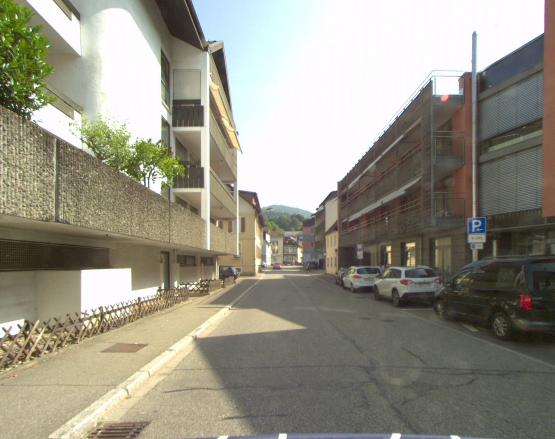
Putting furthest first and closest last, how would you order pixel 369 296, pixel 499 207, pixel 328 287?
pixel 328 287 > pixel 369 296 > pixel 499 207

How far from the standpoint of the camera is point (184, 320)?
9380mm

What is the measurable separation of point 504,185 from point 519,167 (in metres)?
0.91

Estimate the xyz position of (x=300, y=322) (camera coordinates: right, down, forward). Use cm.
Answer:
(67, 294, 920)

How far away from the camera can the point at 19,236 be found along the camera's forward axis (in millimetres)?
6248

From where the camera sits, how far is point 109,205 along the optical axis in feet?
22.7

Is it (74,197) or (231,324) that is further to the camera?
(231,324)

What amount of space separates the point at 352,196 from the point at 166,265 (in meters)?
26.5

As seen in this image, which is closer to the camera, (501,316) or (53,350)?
(53,350)

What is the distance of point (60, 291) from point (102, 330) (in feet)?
4.41

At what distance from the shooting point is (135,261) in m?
11.3

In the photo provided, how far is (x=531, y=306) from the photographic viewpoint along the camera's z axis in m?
6.38

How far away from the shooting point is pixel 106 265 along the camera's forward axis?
1006cm

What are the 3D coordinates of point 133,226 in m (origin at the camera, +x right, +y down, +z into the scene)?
(-3.30, 0.20, 7.86)

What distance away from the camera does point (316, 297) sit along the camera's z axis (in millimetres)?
15835

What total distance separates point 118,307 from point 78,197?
3.69m

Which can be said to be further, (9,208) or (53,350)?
(53,350)

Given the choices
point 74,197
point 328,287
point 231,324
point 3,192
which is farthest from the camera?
point 328,287

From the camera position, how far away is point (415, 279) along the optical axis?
486 inches

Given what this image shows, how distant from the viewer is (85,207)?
608 cm

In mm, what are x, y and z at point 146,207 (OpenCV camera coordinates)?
(-3317, -259, 8768)

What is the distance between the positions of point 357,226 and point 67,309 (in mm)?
32426

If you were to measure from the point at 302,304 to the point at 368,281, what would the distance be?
704cm
